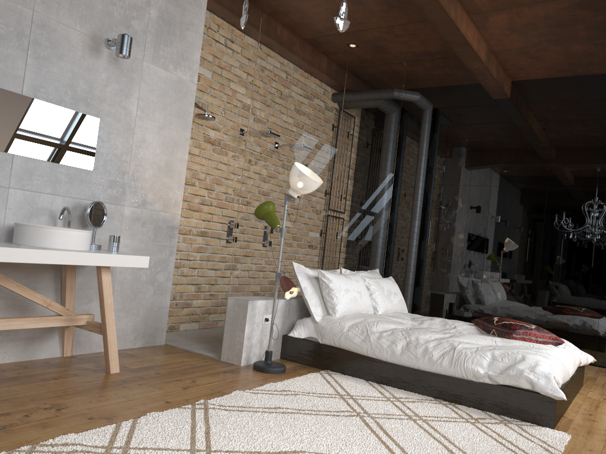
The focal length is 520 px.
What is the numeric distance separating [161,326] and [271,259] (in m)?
1.07

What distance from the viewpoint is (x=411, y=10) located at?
5117 millimetres

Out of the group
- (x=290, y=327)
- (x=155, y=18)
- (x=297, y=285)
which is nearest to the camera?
(x=155, y=18)

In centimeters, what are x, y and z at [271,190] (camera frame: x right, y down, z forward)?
(-26, -31, 445)

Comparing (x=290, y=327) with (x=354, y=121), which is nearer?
(x=290, y=327)

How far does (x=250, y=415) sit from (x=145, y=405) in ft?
1.85

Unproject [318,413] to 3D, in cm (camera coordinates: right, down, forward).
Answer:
(9, 107, 300)

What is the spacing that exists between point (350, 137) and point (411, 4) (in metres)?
1.39

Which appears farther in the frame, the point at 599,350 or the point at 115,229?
the point at 599,350

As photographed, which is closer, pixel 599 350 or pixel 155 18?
pixel 155 18

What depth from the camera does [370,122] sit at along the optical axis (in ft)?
19.2

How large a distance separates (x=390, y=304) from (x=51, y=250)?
318 centimetres

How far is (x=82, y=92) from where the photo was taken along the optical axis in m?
3.63

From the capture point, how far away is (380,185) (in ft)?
20.3

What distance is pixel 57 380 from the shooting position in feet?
10.1

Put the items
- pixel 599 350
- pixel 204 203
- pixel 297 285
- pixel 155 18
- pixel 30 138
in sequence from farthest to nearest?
1. pixel 599 350
2. pixel 204 203
3. pixel 297 285
4. pixel 155 18
5. pixel 30 138

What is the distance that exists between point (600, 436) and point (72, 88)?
160 inches

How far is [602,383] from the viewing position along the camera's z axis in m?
4.88

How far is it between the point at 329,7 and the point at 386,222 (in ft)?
8.50

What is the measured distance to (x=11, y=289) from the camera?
3.05m

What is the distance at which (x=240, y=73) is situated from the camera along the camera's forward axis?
559cm

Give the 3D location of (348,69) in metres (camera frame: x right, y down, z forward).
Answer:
(0.47, -1.62, 5.38)

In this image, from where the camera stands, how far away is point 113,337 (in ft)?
11.1
